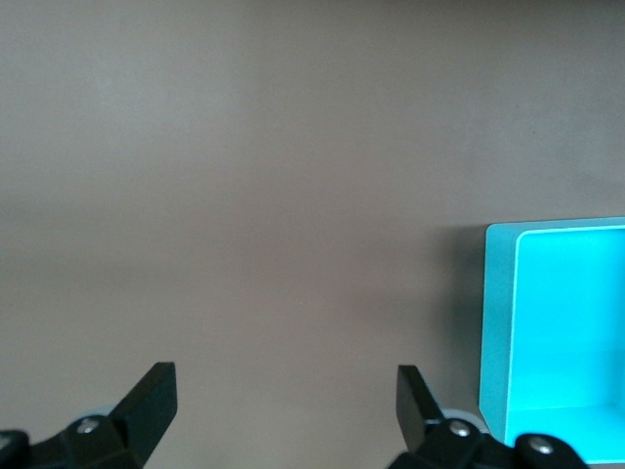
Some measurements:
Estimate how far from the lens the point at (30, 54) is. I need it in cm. around 48.7 centimeters
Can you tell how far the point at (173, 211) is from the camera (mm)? around 528 millimeters
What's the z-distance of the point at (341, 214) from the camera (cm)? around 52.9 centimeters
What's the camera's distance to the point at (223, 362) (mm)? around 575 millimeters
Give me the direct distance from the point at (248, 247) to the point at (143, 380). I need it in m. around 0.409 meters
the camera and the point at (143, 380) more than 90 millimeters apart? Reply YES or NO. YES
